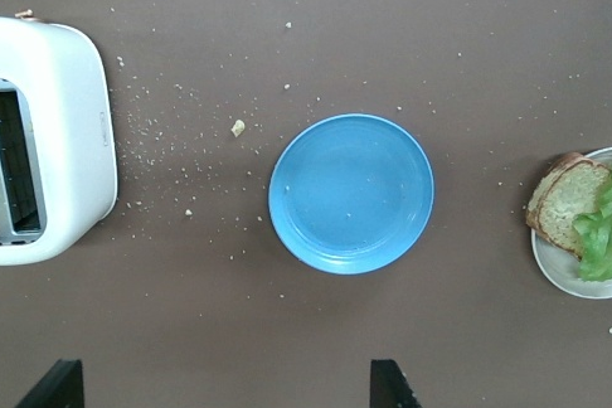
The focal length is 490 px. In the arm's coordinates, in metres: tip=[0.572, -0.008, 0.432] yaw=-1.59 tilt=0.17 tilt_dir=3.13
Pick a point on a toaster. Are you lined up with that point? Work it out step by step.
Toaster: pixel (27, 76)
Going straight down, the gripper lands at: (250, 143)
Gap right in the image ≈ -0.183 m
Gap up in the image ≈ 0.091 m
Image right, in the arm's axes = (cos(yaw), sin(yaw)) = (cos(-1.59), sin(-1.59)) = (-0.019, -1.000)
Image up, in the arm's axes = (-sin(yaw), cos(yaw)) = (1.000, -0.019)
Move = gap right × image right + gap up × image up = -0.183 × (-0.019, -1.000) + 0.091 × (1.000, -0.019) = (0.094, 0.181) m
Goal = tip + move = (0.572, -0.008) + (0.094, 0.181) = (0.666, 0.173) m
Distance to move = √(0.094² + 0.181²) = 0.204 m
Lined up (within 0.02 m)? 0.204 ≥ 0.02, so no
